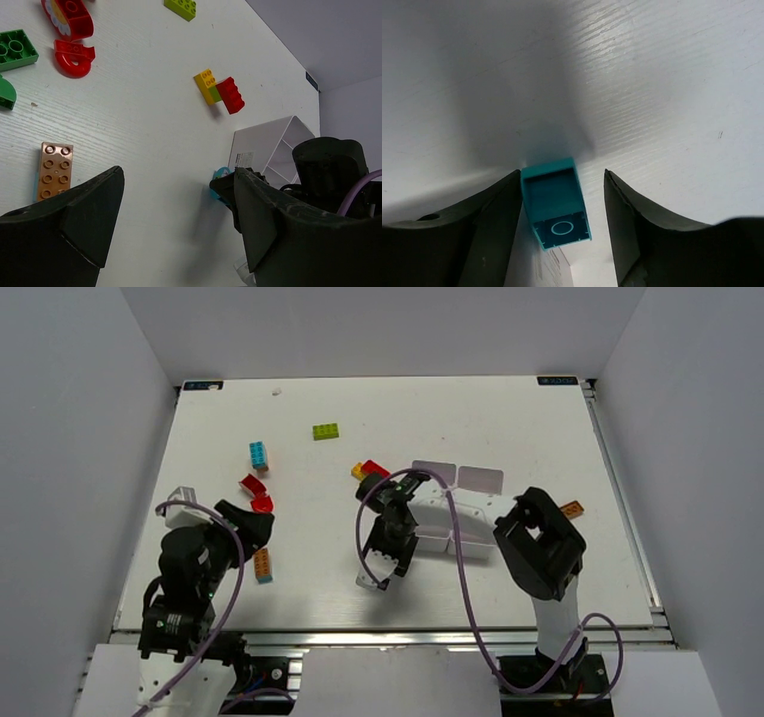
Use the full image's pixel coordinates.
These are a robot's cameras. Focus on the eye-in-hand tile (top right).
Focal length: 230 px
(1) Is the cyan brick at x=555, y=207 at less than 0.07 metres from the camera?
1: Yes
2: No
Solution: 2: No
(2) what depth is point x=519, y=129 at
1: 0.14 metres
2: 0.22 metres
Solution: 1: 0.14 metres
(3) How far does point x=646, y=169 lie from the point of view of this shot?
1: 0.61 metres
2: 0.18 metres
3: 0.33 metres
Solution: 2: 0.18 metres
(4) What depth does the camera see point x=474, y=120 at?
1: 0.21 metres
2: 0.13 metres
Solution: 2: 0.13 metres
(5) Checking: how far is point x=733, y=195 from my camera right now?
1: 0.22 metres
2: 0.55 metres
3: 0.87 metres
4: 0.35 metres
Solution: 1: 0.22 metres
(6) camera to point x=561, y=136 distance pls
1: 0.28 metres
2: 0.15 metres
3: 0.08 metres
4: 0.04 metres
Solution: 2: 0.15 metres
